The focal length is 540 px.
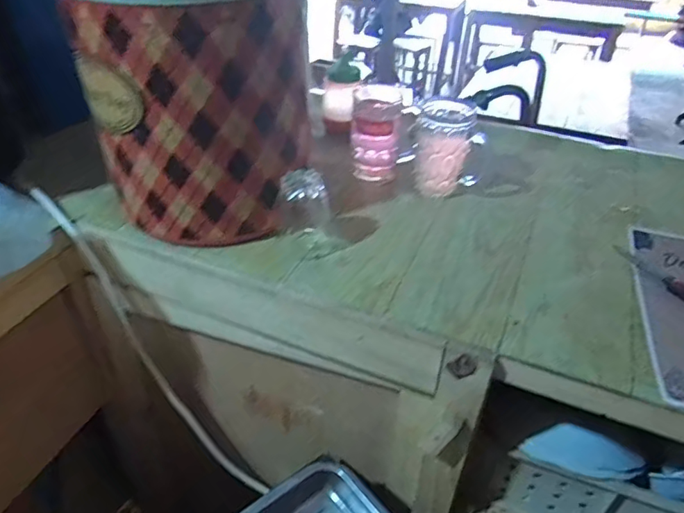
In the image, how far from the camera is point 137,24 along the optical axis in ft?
1.682

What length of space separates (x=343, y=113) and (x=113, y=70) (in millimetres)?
415

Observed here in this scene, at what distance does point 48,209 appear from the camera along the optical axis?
725 mm

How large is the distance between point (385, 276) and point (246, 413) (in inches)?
14.51

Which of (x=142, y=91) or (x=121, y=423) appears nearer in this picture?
(x=142, y=91)

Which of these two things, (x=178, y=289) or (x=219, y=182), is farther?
(x=178, y=289)

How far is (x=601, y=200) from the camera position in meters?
0.795

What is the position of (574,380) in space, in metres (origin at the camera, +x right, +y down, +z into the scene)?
(0.231, 0.124, 0.541)

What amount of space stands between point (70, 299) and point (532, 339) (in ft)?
2.089

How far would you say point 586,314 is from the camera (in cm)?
59.4

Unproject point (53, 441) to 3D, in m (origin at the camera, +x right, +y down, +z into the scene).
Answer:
(-0.492, 0.314, 0.889)

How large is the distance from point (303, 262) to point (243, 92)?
208 millimetres

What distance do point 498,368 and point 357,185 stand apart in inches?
13.92

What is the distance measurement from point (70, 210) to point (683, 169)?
0.941m

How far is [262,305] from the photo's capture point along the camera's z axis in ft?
2.130

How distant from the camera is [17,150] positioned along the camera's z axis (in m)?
0.769

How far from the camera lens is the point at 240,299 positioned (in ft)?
2.167

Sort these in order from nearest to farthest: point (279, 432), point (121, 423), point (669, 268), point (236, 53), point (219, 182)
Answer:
point (236, 53) → point (219, 182) → point (669, 268) → point (279, 432) → point (121, 423)

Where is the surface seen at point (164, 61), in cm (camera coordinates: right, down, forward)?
(-17.6, -19.3, 53.3)

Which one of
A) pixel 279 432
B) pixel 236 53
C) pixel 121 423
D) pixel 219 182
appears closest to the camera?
pixel 236 53

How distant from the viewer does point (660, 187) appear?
0.842 m

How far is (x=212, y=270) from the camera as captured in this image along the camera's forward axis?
0.655 meters

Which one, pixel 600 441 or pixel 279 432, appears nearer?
pixel 600 441
